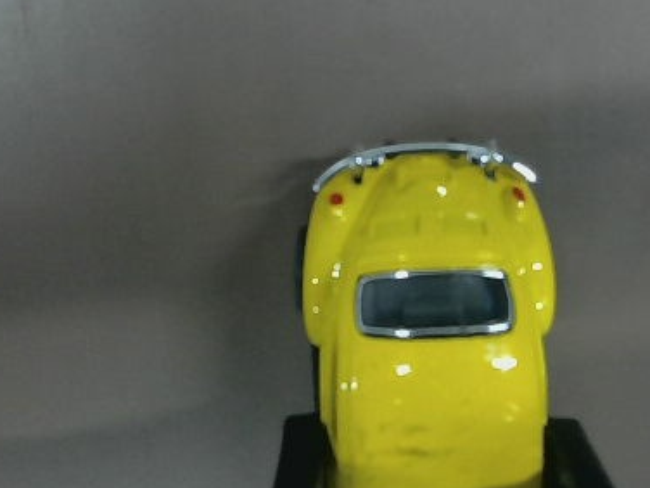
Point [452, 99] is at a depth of 6.2 inches.
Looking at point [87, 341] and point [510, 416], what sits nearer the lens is point [510, 416].
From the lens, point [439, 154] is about 5.9 inches away.
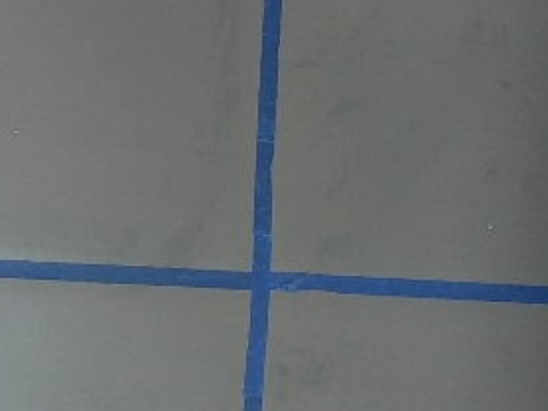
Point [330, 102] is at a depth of 20.2 inches.
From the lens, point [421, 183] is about 20.4 inches away.
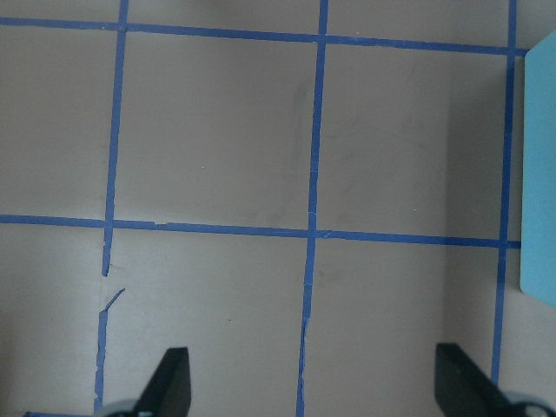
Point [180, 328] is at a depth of 19.4 inches.
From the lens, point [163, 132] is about 19.4 inches away.
